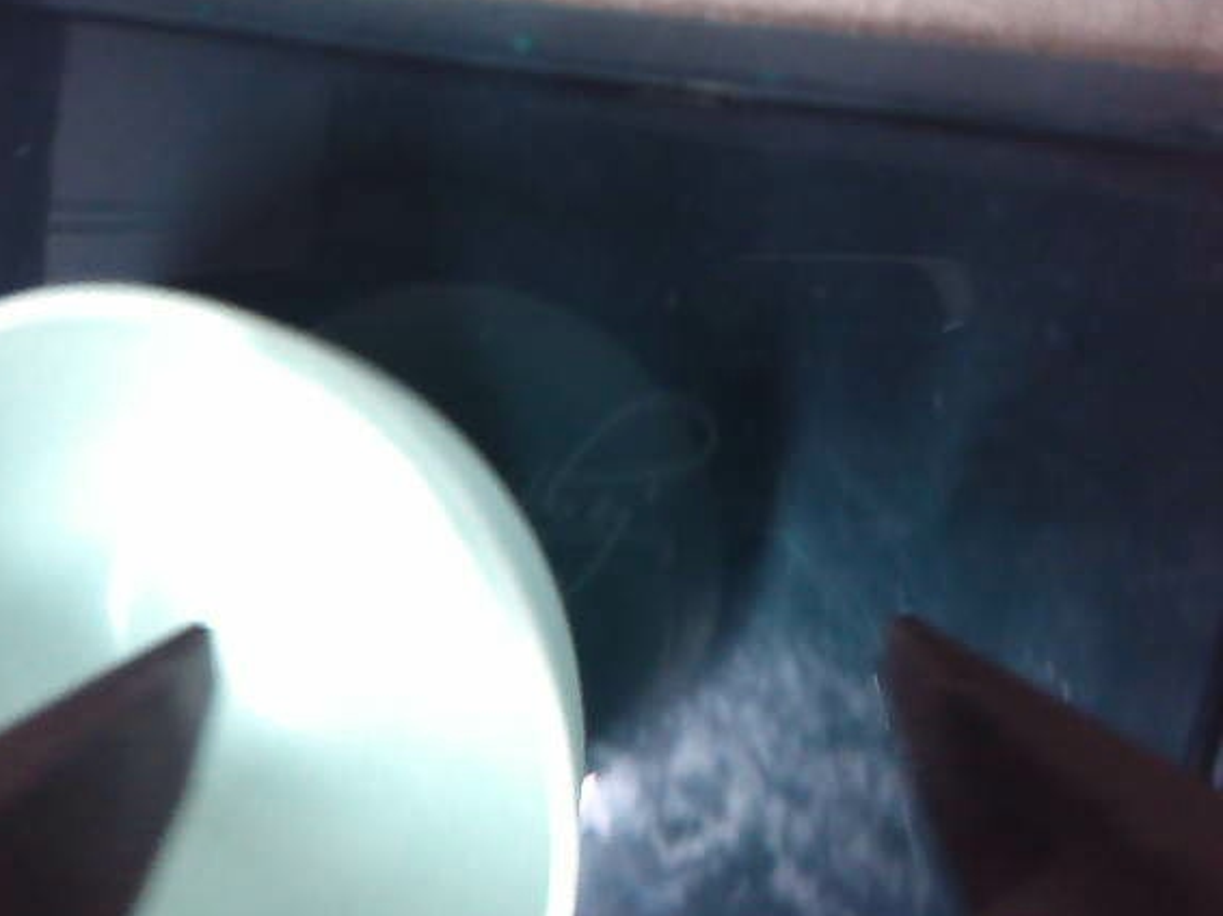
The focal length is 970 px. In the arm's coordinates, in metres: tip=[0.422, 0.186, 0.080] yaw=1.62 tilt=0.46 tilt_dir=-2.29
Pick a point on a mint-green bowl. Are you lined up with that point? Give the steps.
Mint-green bowl: at (167, 530)
Going straight down, the gripper lands at: (556, 650)
Gap right in the picture ≈ -0.084 m
Gap up in the picture ≈ 0.005 m
Picture right, in the arm's axes = (cos(yaw), sin(yaw)) = (cos(1.62), sin(1.62)) = (-0.049, 0.999)
Picture up, in the arm's axes = (-sin(yaw), cos(yaw)) = (-0.999, -0.049)
Move = gap right * picture right + gap up * picture up = -0.084 * (-0.049, 0.999) + 0.005 * (-0.999, -0.049) = (-0.001, -0.084) m
Target = tip + move = (0.422, 0.186) + (-0.001, -0.084) = (0.421, 0.102) m
Length of the move = sqrt((-0.001)^2 + (-0.084)^2) = 0.084 m
Lined up (within 0.02 m)? 0.084 >= 0.02, so no
